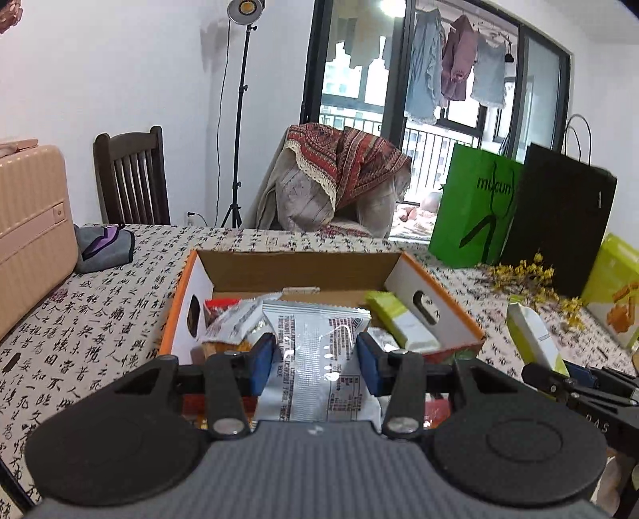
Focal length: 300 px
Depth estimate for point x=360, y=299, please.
About 46.4 cm
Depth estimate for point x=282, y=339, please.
About 14.5 cm
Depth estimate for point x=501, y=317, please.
About 45.4 cm
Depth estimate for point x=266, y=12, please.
About 126.1 cm
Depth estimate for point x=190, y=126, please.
About 137.3 cm
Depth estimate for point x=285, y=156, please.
About 114.3 cm
